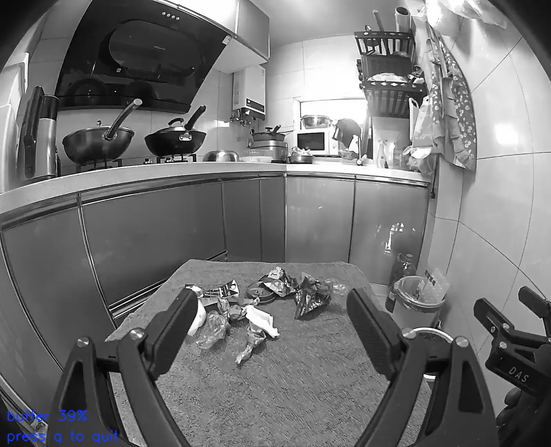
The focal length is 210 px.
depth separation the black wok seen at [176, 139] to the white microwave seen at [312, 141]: 2.9 feet
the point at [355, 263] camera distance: 4.1 feet
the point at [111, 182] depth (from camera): 1.4 feet
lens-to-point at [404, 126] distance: 4.3 feet
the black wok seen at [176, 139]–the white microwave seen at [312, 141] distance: 4.1 feet
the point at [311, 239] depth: 4.5 feet
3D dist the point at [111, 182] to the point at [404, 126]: 6.2 feet
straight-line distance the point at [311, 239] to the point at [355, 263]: 1.1 feet
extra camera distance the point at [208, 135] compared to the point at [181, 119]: 1.8 feet
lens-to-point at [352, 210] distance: 3.9 feet
